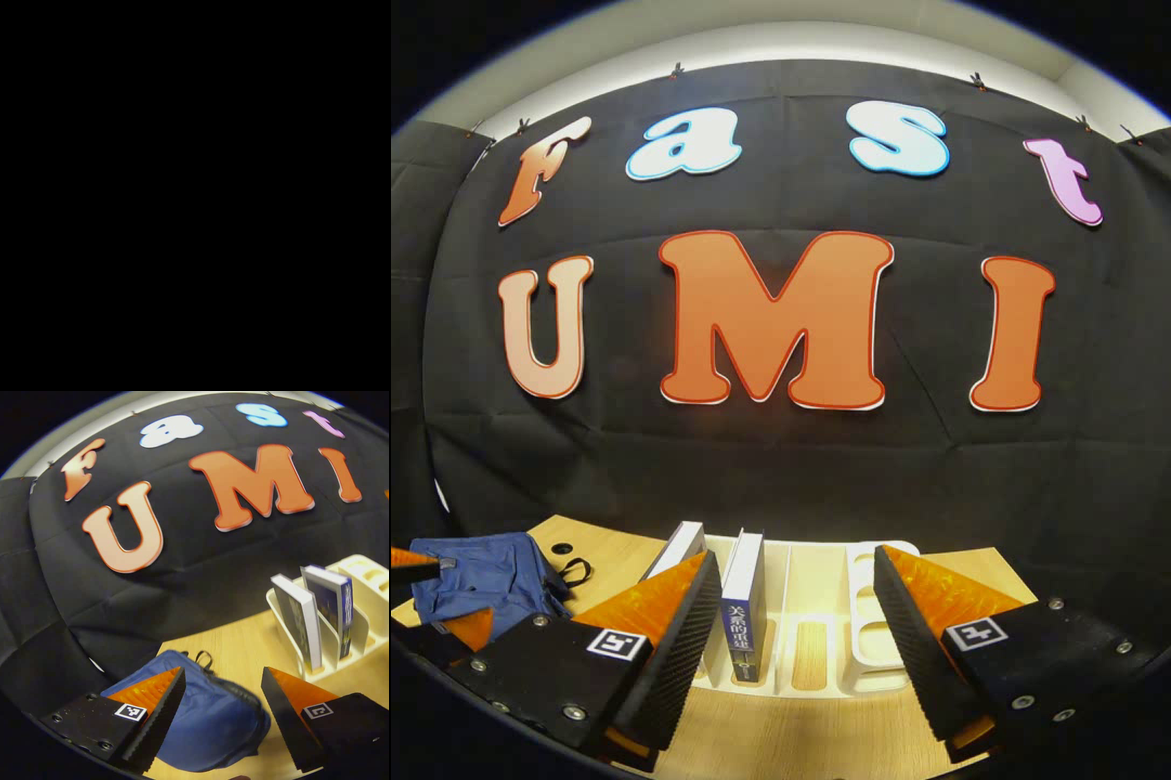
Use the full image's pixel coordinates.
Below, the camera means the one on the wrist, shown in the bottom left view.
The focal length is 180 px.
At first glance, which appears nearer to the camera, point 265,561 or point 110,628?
point 265,561

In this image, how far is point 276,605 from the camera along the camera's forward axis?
431 mm

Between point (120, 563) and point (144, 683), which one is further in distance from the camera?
point (120, 563)

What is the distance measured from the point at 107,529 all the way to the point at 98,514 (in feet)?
0.254

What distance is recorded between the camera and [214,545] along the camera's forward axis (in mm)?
566

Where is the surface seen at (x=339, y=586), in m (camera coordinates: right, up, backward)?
(0.242, 0.000, -0.218)

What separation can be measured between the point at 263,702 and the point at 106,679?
842 millimetres

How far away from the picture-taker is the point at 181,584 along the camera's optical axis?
64.8cm

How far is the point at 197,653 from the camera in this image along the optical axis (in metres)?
0.614

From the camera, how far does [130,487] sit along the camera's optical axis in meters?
0.463

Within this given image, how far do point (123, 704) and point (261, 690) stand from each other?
38.6cm

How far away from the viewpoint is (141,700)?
8.5 centimetres

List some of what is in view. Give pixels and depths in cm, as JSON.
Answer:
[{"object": "blue schoolbag", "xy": [214, 720], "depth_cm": 25.0}, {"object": "cream bookshelf", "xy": [360, 623], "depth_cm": 23.9}]

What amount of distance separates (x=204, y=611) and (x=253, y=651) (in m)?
0.285

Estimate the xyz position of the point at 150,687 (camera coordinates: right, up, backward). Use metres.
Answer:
(-0.036, -0.085, -0.104)

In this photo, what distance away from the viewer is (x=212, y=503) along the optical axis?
491 mm

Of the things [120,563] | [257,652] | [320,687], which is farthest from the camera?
[120,563]

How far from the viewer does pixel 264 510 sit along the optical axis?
485mm
